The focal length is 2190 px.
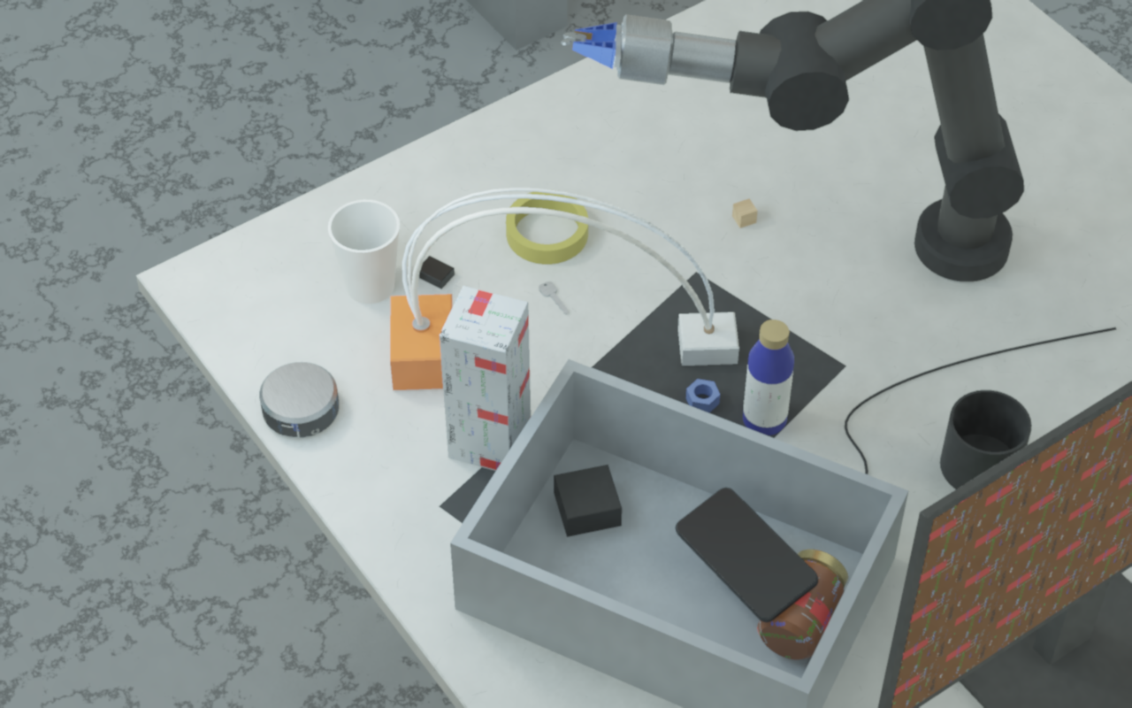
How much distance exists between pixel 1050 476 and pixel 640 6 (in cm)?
225.1

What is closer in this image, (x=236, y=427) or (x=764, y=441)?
(x=764, y=441)

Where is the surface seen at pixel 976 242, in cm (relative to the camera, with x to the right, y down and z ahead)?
(46.9, -12.8, 250.4)

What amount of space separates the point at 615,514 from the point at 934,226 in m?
0.547

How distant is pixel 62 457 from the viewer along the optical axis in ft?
10.854

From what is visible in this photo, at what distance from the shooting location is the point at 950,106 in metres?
2.339

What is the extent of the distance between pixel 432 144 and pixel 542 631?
0.725m

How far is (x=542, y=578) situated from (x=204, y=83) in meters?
1.924

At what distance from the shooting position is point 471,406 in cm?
228.1

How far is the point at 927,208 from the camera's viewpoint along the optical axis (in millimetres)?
2553

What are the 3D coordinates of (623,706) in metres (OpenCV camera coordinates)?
(0.057, 0.349, 2.175)

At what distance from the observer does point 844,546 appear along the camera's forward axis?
2.291 meters

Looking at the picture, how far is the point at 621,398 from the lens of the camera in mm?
2286

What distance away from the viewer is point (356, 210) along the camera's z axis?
8.121 ft

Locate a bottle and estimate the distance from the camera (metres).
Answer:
(768,380), 2.312 metres

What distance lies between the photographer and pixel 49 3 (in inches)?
155.54

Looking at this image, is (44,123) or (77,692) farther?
(44,123)

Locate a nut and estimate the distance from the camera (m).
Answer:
(706, 389), 2.417 m

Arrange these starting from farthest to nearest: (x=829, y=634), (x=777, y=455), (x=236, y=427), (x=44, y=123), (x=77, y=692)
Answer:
(x=44, y=123)
(x=236, y=427)
(x=77, y=692)
(x=777, y=455)
(x=829, y=634)
